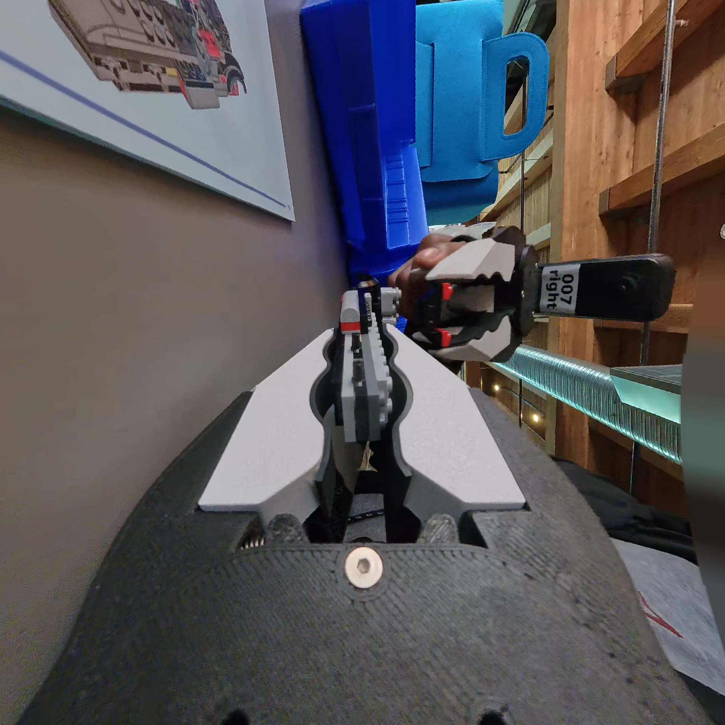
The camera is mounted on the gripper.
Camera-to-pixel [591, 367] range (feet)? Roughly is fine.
9
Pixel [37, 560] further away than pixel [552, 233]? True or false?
False
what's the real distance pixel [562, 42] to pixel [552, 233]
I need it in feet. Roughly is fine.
6
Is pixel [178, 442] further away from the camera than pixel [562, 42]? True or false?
False
